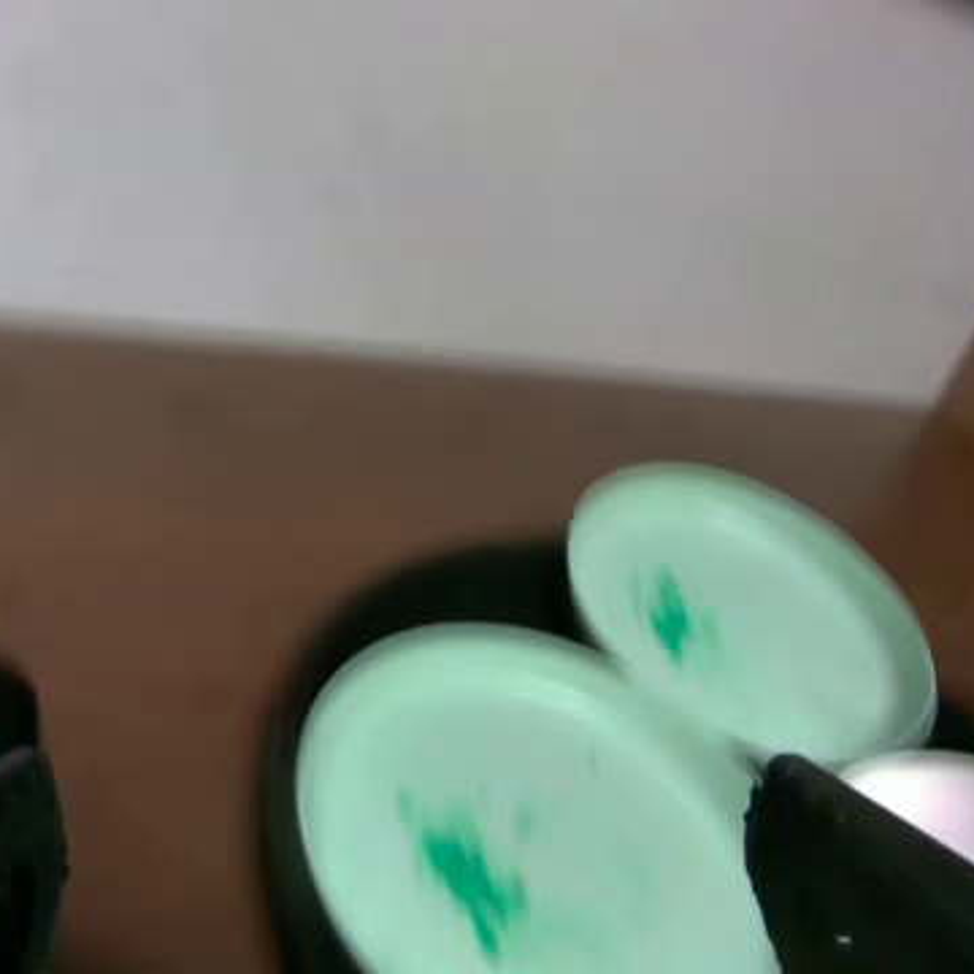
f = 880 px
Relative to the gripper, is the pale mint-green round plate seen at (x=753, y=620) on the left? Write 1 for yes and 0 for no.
0
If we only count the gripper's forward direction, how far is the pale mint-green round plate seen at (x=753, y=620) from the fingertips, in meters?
0.31
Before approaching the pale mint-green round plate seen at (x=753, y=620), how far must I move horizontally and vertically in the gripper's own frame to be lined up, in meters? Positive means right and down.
0.18, 0.19
